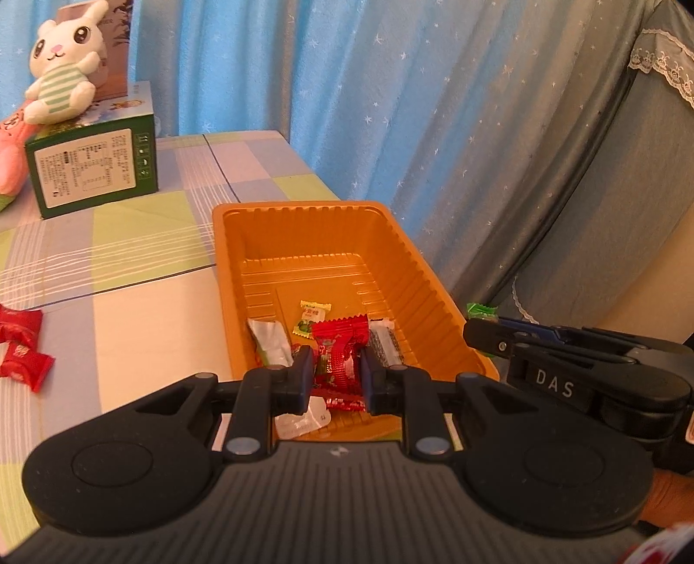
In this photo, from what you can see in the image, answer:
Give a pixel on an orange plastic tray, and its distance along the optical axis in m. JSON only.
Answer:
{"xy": [403, 242], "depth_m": 0.363}

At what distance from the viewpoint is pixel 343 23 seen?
573 mm

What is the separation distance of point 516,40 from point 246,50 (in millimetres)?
720

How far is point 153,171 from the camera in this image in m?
0.399

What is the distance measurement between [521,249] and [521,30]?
0.828 metres

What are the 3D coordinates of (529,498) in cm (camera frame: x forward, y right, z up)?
(3.9, 3.4, -4.0)

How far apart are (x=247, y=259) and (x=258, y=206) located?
0.065m

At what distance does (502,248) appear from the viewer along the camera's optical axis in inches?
46.92

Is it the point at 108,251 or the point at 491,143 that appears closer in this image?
the point at 108,251

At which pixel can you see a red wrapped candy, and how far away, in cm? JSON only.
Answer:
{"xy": [336, 352], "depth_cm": 14.5}

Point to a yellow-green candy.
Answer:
(310,319)

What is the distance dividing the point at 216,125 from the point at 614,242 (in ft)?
3.890

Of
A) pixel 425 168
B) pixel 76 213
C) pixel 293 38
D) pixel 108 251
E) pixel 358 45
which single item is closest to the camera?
pixel 108 251

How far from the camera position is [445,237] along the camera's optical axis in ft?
3.659

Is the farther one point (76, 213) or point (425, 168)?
point (425, 168)

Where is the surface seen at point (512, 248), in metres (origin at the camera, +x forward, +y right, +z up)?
(1.151, 0.687, 0.102)

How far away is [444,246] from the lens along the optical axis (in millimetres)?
1141

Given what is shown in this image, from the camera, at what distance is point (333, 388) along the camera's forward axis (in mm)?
134

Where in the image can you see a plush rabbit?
(65, 65)

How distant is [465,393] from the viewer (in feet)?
0.276

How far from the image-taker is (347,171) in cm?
85.6

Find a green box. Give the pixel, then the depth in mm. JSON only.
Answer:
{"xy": [93, 167], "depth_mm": 335}

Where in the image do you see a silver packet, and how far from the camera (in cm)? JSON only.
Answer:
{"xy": [271, 342], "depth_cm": 27.5}
